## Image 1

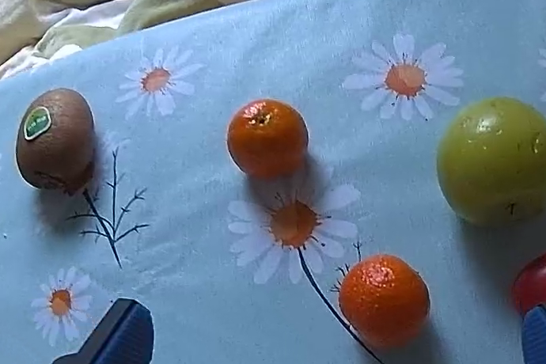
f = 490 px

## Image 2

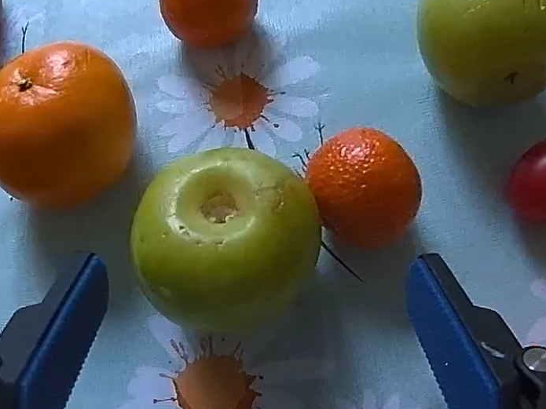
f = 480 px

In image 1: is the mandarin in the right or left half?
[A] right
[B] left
A
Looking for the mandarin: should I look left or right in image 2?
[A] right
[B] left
A
